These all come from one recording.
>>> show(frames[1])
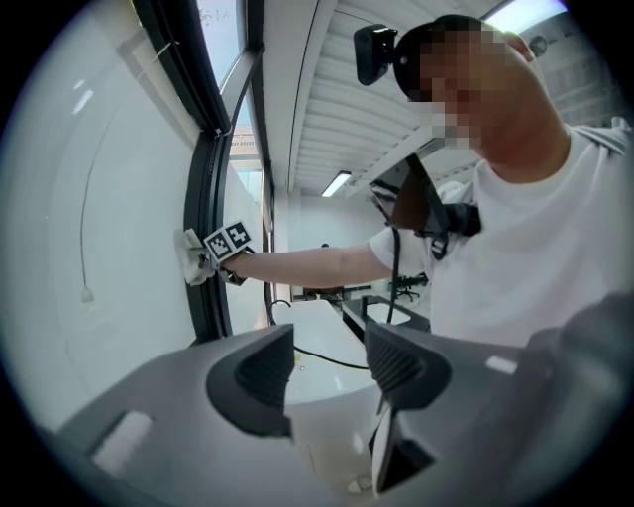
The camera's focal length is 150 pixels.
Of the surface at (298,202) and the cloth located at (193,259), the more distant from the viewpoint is the surface at (298,202).
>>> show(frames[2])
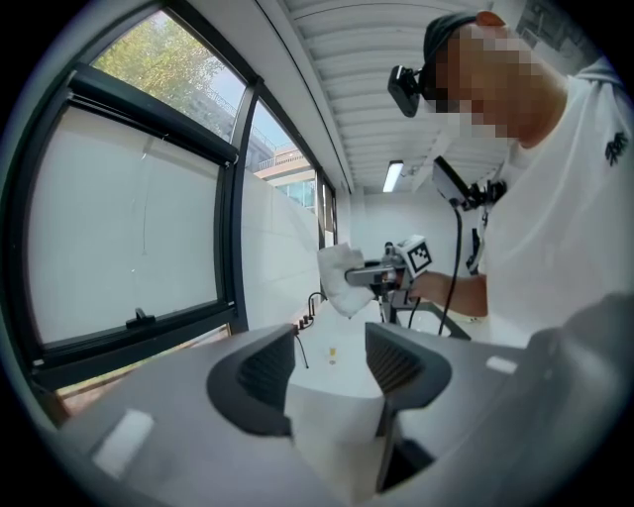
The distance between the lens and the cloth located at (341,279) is 0.30 m.
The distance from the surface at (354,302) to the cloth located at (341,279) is 0.06 m.
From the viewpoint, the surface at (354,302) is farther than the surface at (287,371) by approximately 0.20 m.
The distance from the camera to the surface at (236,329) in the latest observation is 0.61 m.
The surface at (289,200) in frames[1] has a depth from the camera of 2.78 m.
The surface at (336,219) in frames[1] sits 3.23 m from the camera.
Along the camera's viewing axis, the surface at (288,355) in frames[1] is 0.10 m out.
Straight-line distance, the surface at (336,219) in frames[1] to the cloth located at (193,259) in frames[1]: 3.07 m.
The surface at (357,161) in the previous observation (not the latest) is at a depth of 2.09 m.
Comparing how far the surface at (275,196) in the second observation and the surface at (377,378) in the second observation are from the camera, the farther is the surface at (275,196) in the second observation.
